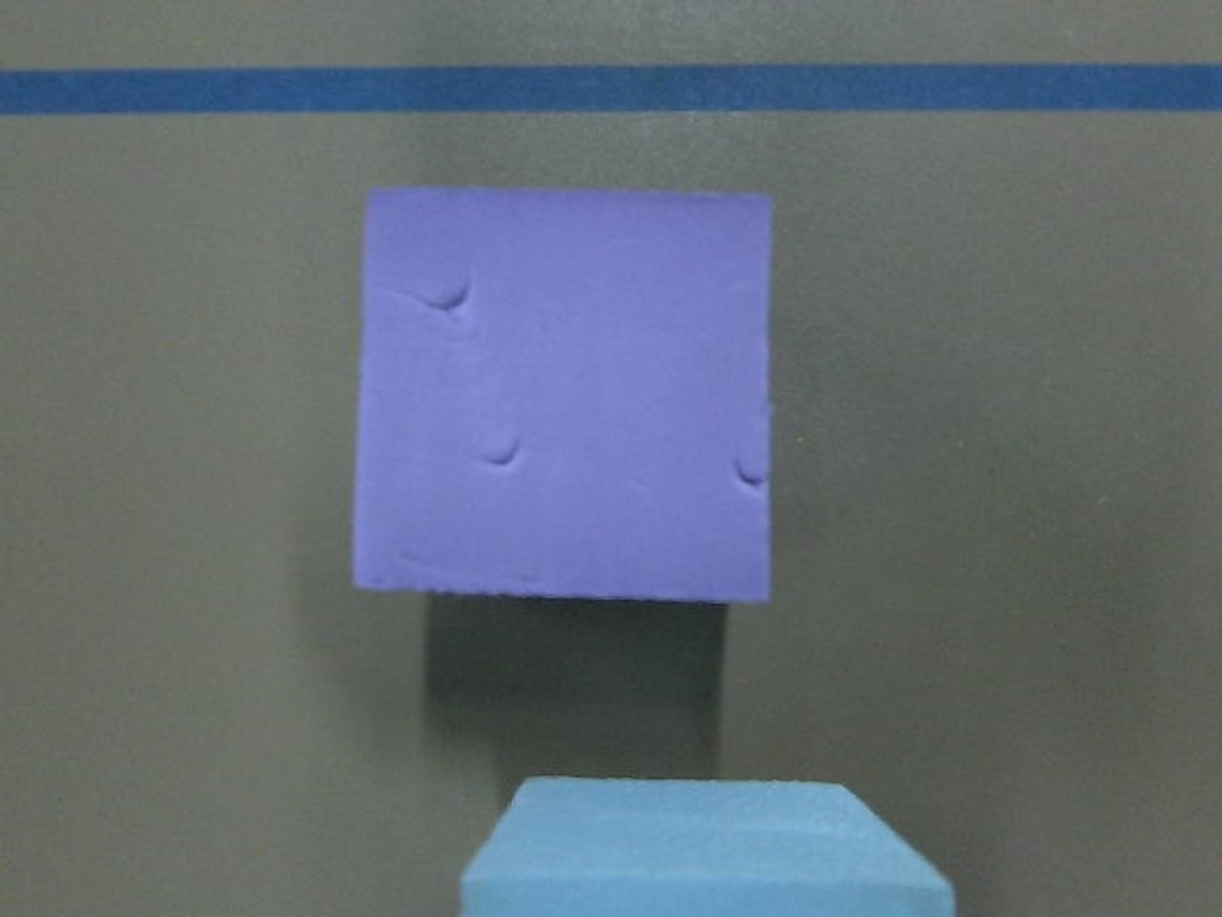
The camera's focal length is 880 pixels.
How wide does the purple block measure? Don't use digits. Six centimetres
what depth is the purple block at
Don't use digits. Thirteen centimetres
